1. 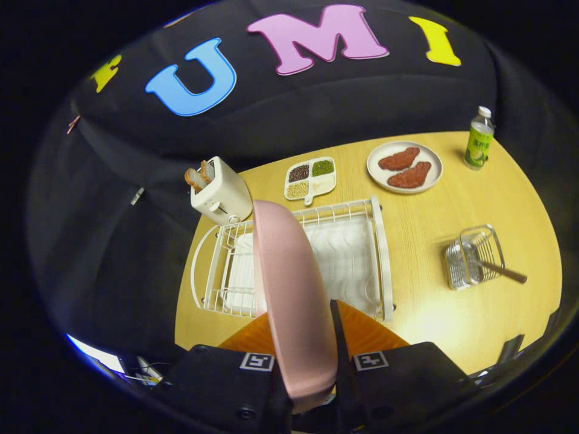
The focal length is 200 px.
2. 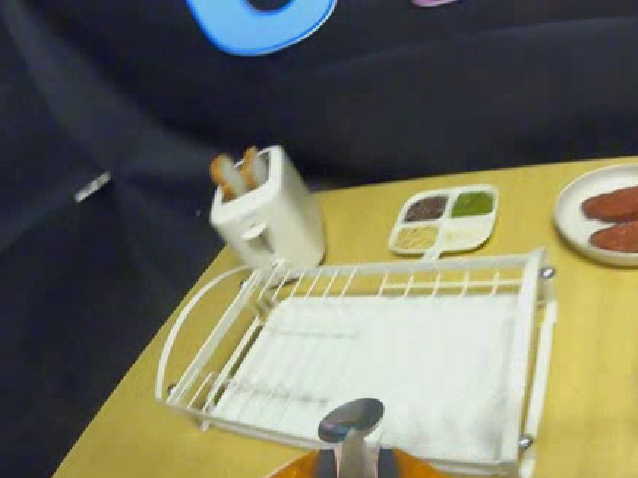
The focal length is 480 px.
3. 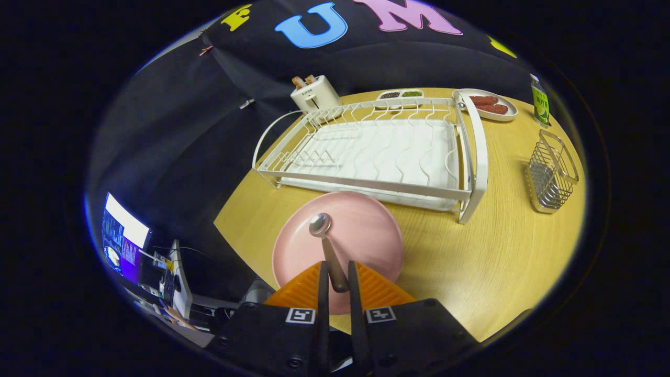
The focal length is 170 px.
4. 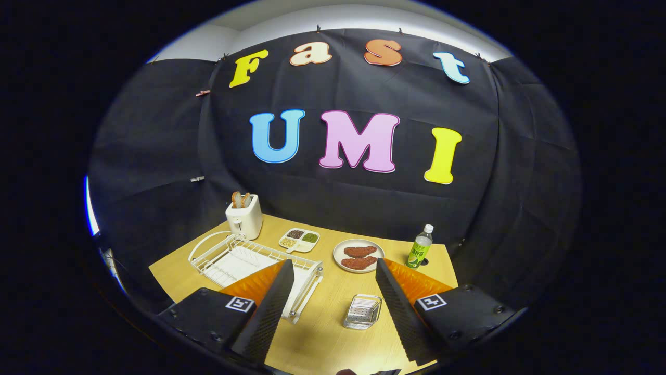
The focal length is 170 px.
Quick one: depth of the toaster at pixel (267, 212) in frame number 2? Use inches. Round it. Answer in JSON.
{"estimate_in": 26}
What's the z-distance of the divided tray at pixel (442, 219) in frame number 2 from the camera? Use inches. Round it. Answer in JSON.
{"estimate_in": 27}
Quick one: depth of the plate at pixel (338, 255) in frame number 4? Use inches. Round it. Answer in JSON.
{"estimate_in": 24}
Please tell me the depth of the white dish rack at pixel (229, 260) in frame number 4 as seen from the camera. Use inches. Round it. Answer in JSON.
{"estimate_in": 20}
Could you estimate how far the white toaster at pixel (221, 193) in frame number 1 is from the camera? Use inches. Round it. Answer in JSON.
{"estimate_in": 19}
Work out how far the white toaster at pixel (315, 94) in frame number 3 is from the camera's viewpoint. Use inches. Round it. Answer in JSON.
{"estimate_in": 16}
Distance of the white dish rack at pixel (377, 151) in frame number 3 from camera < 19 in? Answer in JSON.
{"estimate": true}
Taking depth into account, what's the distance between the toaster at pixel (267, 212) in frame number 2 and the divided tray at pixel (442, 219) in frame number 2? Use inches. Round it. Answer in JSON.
{"estimate_in": 10}
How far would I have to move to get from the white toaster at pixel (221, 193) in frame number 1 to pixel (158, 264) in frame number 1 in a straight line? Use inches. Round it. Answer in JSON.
{"estimate_in": 26}
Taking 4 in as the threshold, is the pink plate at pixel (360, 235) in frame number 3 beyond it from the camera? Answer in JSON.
{"estimate": true}
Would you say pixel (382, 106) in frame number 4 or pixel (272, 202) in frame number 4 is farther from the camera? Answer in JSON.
{"estimate": "pixel (272, 202) in frame number 4"}
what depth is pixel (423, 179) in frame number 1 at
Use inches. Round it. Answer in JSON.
{"estimate_in": 15}
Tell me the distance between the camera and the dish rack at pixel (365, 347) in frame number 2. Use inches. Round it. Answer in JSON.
{"estimate_in": 21}
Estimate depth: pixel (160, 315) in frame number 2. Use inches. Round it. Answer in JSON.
{"estimate_in": 45}
